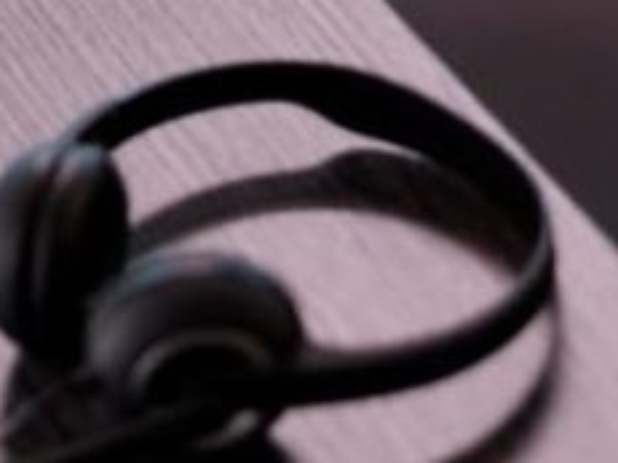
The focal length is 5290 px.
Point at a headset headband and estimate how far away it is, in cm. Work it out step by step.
Position in the image: (383, 127)
Opposite edges: (191, 73), (512, 335)
Span in the image = √((512 - 191)² + (335 - 73)²) = 414 px
True span ≈ 13.5 cm
Distance from the camera = focal length × true span / span in the image = 5290 × 13.5 / 414 = 172.5 cm
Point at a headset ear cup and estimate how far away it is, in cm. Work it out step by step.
Position in the image: (52, 244)
Opposite edges: (30, 354), (76, 143)
Span in the image = √((76 - 30)² + (354 - 143)²) = 216 px
True span ≈ 6.7 cm
Distance from the camera = focal length × true span / span in the image = 5290 × 6.7 / 216 = 164.1 cm
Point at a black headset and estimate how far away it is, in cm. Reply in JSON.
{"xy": [204, 303], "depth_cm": 161.0}
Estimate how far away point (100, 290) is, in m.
1.651
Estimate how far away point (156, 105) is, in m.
1.725
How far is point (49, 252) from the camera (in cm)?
163.6
